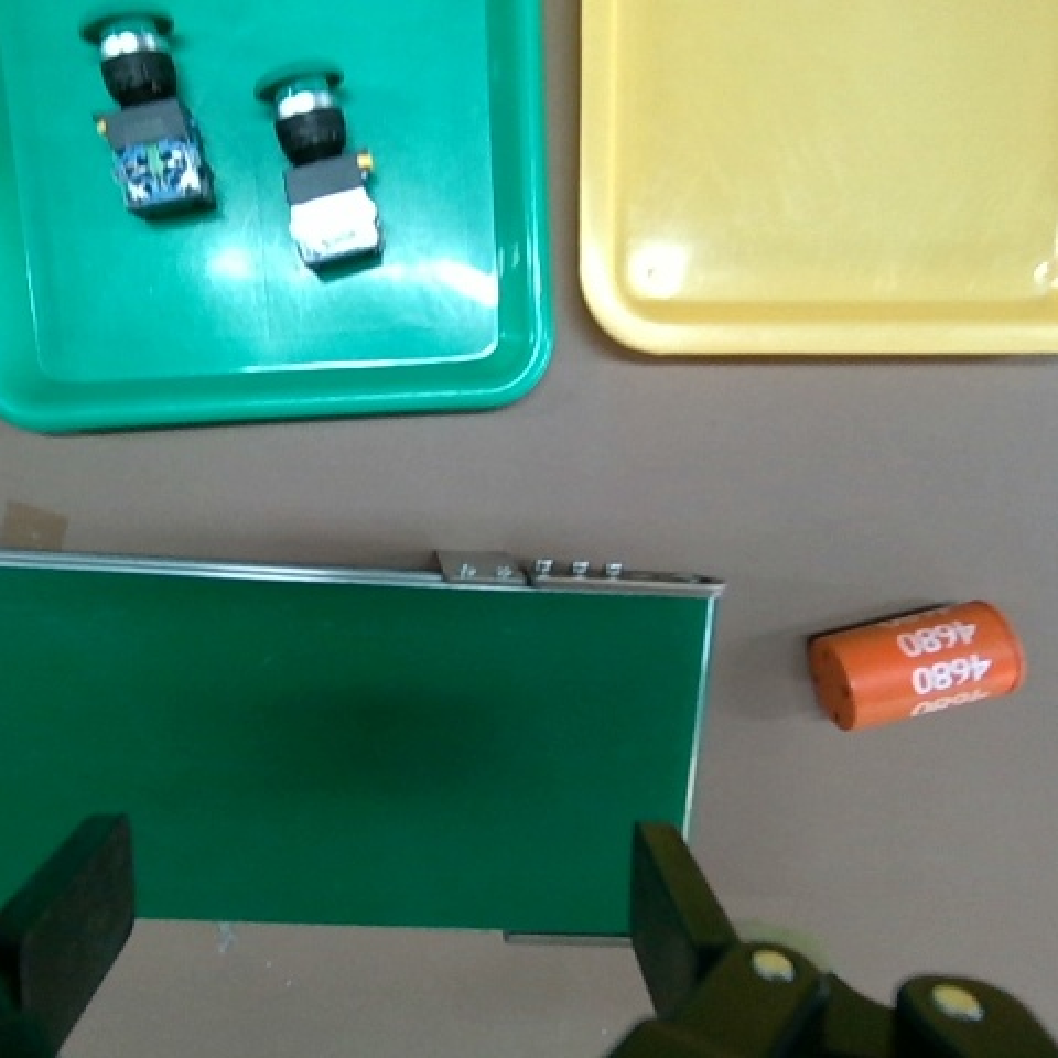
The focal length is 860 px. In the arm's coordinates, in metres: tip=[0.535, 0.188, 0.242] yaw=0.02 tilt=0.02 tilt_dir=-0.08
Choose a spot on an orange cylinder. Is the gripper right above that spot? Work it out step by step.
Orange cylinder: at (937, 660)
Spot straight below the gripper: (406, 630)
Gap right in the image ≈ 0.239 m
Gap up in the image ≈ -0.027 m
Image right, in the arm's axes = (cos(yaw), sin(yaw)) = (cos(0.02), sin(0.02)) = (1.000, 0.020)
Image up, in the arm's axes = (-sin(yaw), cos(yaw)) = (-0.020, 1.000)
Move = gap right × image right + gap up × image up = 0.239 × (1.000, 0.020) + (-0.027) × (-0.020, 1.000) = (0.240, -0.022) m
Target = tip + move = (0.535, 0.188) + (0.240, -0.022) = (0.775, 0.166) m
Length of the move = √(0.240² + (-0.022)²) = 0.241 m
Lined up (within 0.02 m)? 0.241 ≥ 0.02, so no
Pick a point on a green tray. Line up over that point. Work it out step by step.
Green tray: at (111, 320)
Spot straight below the gripper: (406, 630)
Gap right in the image ≈ -0.132 m
Gap up in the image ≈ 0.131 m
Image right, in the arm's axes = (cos(yaw), sin(yaw)) = (cos(0.02), sin(0.02)) = (1.000, 0.020)
Image up, in the arm's axes = (-sin(yaw), cos(yaw)) = (-0.020, 1.000)
Move = gap right × image right + gap up × image up = -0.132 × (1.000, 0.020) + 0.131 × (-0.020, 1.000) = (-0.135, 0.128) m
Target = tip + move = (0.535, 0.188) + (-0.135, 0.128) = (0.400, 0.316) m
Length of the move = √((-0.135)² + 0.128²) = 0.186 m
Already lined up (within 0.02 m)? 0.186 ≥ 0.02, so no
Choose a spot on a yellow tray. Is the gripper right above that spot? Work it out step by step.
Yellow tray: at (821, 175)
Spot straight below the gripper: (406, 630)
Gap right in the image ≈ 0.190 m
Gap up in the image ≈ 0.191 m
Image right, in the arm's axes = (cos(yaw), sin(yaw)) = (cos(0.02), sin(0.02)) = (1.000, 0.020)
Image up, in the arm's axes = (-sin(yaw), cos(yaw)) = (-0.020, 1.000)
Move = gap right × image right + gap up × image up = 0.190 × (1.000, 0.020) + 0.191 × (-0.020, 1.000) = (0.186, 0.195) m
Target = tip + move = (0.535, 0.188) + (0.186, 0.195) = (0.721, 0.383) m
Length of the move = √(0.186² + 0.195²) = 0.269 m
Lined up (within 0.02 m)? 0.269 ≥ 0.02, so no
